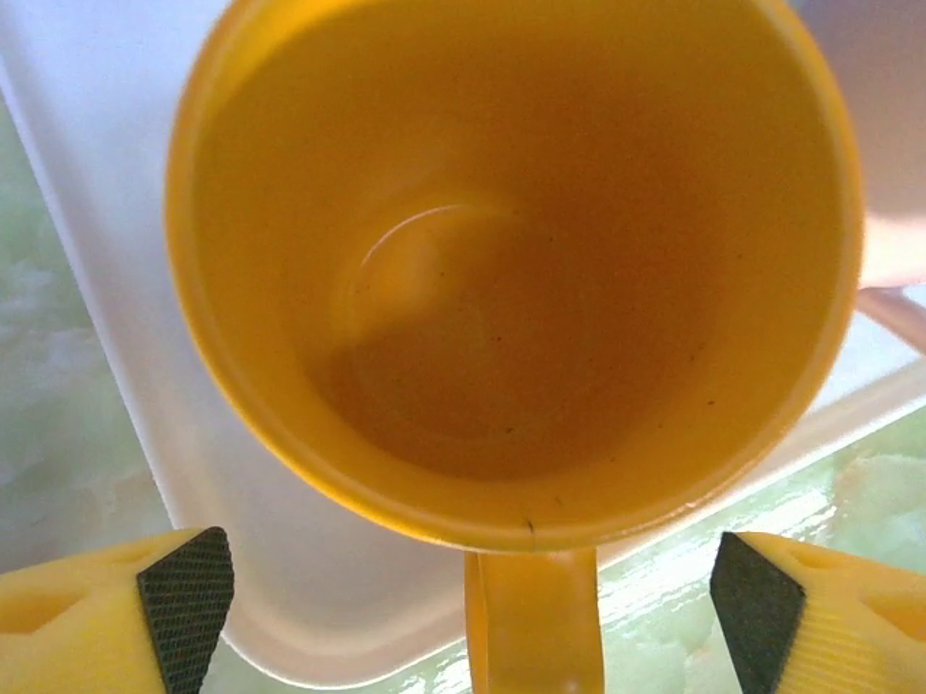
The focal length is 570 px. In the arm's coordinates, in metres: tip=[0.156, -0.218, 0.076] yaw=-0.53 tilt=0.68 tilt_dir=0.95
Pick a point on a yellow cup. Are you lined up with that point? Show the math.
Yellow cup: pixel (514, 260)
Where the gripper would land if lowered vertically: (469, 524)
Offset right in the image ~ 0.014 m
Offset up in the image ~ 0.061 m
Image right, in the arm's axes = (cos(yaw), sin(yaw)) = (cos(-0.53), sin(-0.53)) = (0.863, -0.506)
Image up, in the arm's axes = (-sin(yaw), cos(yaw)) = (0.506, 0.863)
Move = offset right * image right + offset up * image up = 0.014 * (0.863, -0.506) + 0.061 * (0.506, 0.863) = (0.043, 0.046) m
Goal = tip + move = (0.156, -0.218) + (0.043, 0.046) = (0.199, -0.172) m
Distance to move = sqrt(0.043**2 + 0.046**2) = 0.063 m
Lined up (within 0.02 m)? 0.063 >= 0.02, so no
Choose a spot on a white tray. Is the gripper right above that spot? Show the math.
White tray: pixel (306, 580)
Where the gripper would land if lowered vertically: (469, 524)
Offset right in the image ~ -0.040 m
Offset up in the image ~ -0.023 m
Image right, in the arm's axes = (cos(yaw), sin(yaw)) = (cos(-0.53), sin(-0.53)) = (0.863, -0.506)
Image up, in the arm's axes = (-sin(yaw), cos(yaw)) = (0.506, 0.863)
Move = offset right * image right + offset up * image up = -0.040 * (0.863, -0.506) + (-0.023) * (0.506, 0.863) = (-0.046, 0.000) m
Goal = tip + move = (0.156, -0.218) + (-0.046, 0.000) = (0.110, -0.218) m
Distance to move = sqrt((-0.046)**2 + 0.000**2) = 0.046 m
Lined up (within 0.02 m)? 0.046 >= 0.02, so no
